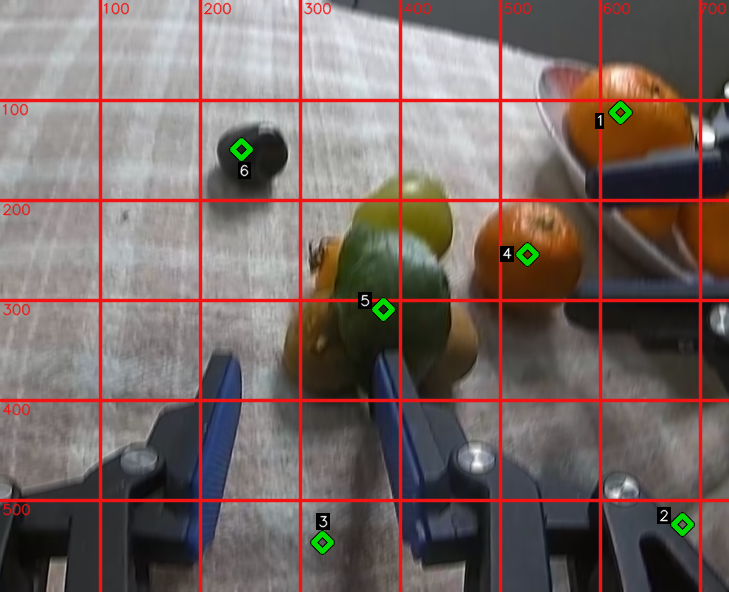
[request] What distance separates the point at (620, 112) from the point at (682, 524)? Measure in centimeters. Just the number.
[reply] 18.2
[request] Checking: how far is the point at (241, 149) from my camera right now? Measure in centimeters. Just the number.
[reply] 15.8
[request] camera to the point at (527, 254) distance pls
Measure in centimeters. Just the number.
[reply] 15.3
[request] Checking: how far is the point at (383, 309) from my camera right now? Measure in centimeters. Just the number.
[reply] 12.1
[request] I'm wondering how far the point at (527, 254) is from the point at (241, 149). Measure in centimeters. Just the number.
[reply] 10.2
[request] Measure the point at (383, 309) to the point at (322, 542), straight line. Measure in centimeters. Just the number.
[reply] 6.0
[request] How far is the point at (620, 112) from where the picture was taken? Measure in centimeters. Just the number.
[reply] 20.2
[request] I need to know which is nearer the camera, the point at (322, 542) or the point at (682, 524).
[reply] point at (322, 542)
